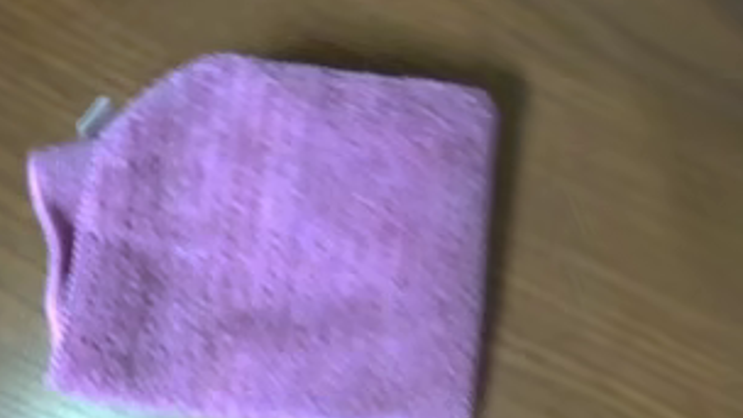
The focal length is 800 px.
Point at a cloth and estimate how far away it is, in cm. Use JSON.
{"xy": [265, 218], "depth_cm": 27.2}
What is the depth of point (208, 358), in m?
0.27
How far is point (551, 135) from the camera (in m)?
0.31
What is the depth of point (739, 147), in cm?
30.4
